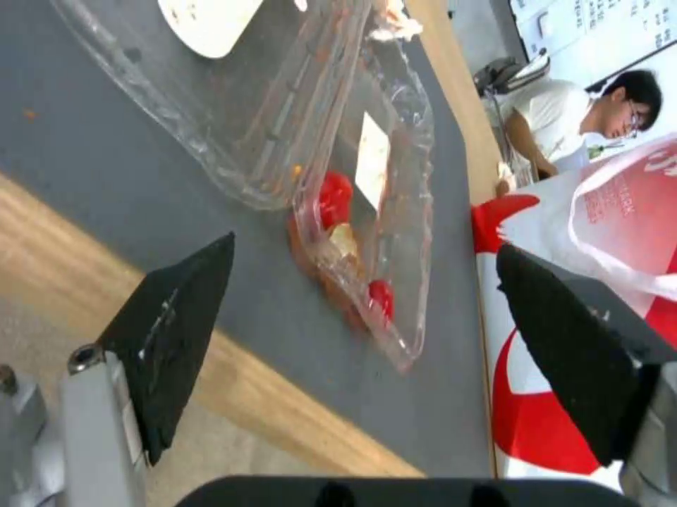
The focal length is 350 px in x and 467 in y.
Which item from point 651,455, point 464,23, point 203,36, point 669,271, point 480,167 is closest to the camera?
point 651,455

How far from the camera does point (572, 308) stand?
8.8 cm

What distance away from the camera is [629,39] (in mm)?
2544

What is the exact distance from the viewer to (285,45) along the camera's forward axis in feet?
0.643

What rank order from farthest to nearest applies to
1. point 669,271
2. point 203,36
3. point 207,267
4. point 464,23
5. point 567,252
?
1. point 464,23
2. point 567,252
3. point 669,271
4. point 203,36
5. point 207,267

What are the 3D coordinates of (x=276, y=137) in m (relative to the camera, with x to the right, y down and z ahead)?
(-0.031, -0.045, 0.174)

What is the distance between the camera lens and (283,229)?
166mm

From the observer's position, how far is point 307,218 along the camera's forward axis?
0.156 meters

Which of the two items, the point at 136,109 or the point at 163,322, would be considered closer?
the point at 163,322

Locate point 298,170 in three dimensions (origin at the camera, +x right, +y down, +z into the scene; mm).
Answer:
(-20, -33, 178)

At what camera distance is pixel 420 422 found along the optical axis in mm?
237

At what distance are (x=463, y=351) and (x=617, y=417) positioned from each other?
26.2 cm

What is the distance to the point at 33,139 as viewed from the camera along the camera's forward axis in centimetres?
9.5

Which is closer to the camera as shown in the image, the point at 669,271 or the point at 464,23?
the point at 669,271

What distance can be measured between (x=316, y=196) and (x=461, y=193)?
0.329 metres

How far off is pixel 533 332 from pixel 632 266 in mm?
256

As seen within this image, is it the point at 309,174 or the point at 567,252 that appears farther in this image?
the point at 567,252

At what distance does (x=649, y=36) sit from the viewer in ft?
8.166

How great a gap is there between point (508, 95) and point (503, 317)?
1965mm

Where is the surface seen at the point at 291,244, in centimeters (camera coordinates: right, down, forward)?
(-2.2, -0.4, 16.8)

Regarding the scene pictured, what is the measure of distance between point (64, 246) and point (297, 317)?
92 mm

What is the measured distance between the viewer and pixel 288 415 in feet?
0.489

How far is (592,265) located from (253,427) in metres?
0.299
